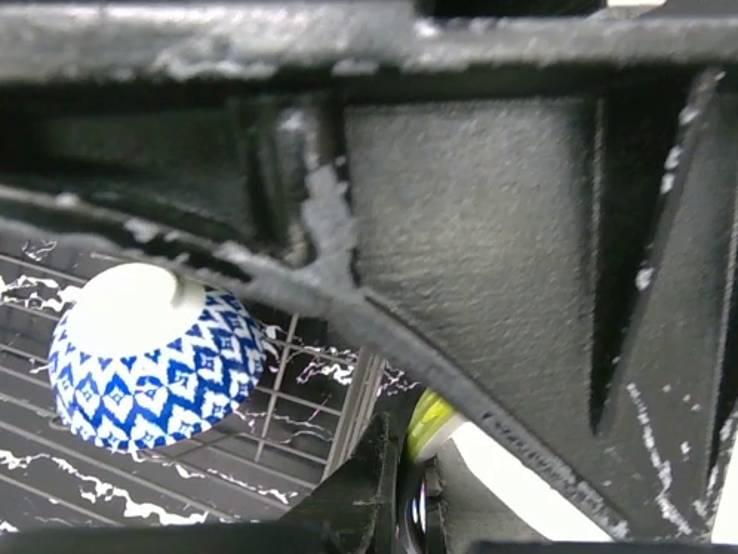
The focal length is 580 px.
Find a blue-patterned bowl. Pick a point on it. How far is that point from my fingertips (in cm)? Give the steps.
Where the fingertips would meet: pixel (417, 431), depth: about 14.9 cm
Blue-patterned bowl: pixel (157, 354), depth: about 28.2 cm
Forward = object depth - fingertip depth = 28.2 - 14.9 = 13.3 cm
Right of the fingertips: about -12.9 cm
Down from the fingertips: about -2.0 cm
Total distance = sqrt(forward^2 + right^2 + down^2) = sqrt(13.3^2 + (-12.9)^2 + (-2.0)^2) = 18.6 cm
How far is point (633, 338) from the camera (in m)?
0.072
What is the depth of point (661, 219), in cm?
6.4
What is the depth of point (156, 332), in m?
0.283
